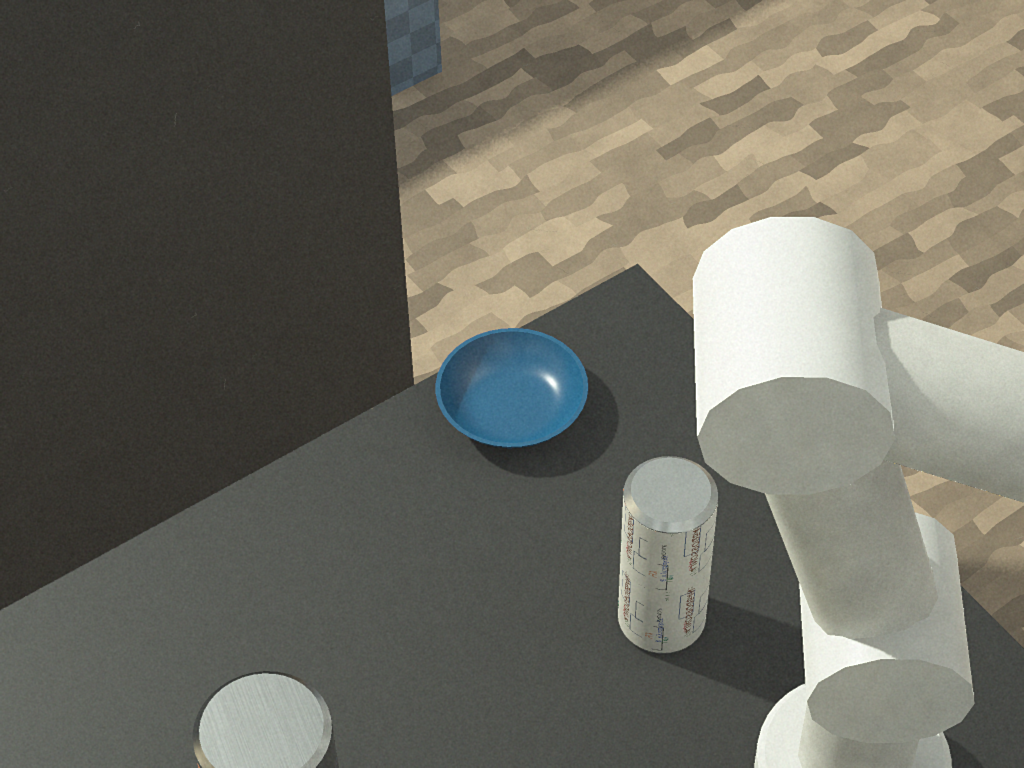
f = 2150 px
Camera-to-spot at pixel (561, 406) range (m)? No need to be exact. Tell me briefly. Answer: It's about 1.4 m away.
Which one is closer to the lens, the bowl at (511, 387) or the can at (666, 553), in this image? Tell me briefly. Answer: The can is nearer the lens.
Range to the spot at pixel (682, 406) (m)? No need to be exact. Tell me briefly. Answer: Maybe 1.4 m.
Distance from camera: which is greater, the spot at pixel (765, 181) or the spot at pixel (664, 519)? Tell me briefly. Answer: The spot at pixel (765, 181), it's more distant.
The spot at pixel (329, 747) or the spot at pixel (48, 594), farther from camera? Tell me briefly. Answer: The spot at pixel (48, 594) is deeper.
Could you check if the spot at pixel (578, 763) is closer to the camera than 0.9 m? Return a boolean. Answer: False
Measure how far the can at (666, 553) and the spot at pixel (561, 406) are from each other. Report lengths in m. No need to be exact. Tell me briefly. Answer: approx 0.2 m
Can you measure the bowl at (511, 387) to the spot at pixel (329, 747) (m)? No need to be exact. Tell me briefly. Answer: Around 0.4 m.
